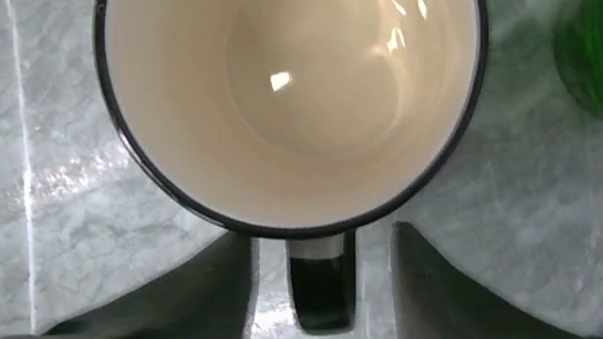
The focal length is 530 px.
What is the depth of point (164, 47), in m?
0.136
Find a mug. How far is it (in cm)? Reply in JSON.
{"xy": [292, 18], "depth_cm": 19.8}
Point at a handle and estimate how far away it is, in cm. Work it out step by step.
Location: (322, 265)
Opposite edges: (291, 286), (354, 281)
Size in pixels = sqrt((354 - 291)^2 + (286 - 281)^2) = 63 px
True size ≈ 1.6 cm
Distance from the camera = focal length * true size / size in pixels = 530 * 1.6 / 63 = 13.5 cm
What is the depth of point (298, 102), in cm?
20.3
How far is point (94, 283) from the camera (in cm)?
21.9
